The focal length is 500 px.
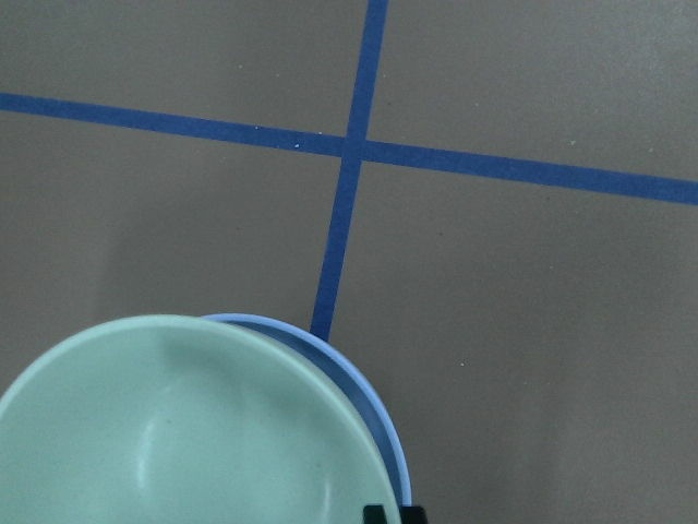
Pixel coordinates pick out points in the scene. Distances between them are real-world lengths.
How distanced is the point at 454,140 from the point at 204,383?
153mm

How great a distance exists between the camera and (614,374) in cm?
21.8

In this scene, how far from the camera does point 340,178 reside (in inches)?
9.64

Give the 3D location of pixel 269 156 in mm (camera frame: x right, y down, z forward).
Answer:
(-40, -52, 253)

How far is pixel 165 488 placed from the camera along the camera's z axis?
198mm

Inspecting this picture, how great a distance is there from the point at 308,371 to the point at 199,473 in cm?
6.6

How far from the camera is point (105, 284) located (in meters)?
0.27

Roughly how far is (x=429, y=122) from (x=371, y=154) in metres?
0.03

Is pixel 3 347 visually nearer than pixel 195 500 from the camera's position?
No

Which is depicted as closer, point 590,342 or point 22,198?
point 590,342

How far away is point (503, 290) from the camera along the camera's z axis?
8.98 inches

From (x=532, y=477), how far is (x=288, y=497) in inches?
4.27

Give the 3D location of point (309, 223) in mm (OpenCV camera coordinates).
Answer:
(-20, -18, 247)

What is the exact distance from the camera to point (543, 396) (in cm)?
22.3

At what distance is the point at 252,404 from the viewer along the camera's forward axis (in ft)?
0.63

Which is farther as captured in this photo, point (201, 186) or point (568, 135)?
point (201, 186)

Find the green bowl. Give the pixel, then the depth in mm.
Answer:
(184, 437), 197 mm

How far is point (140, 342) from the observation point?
176 mm
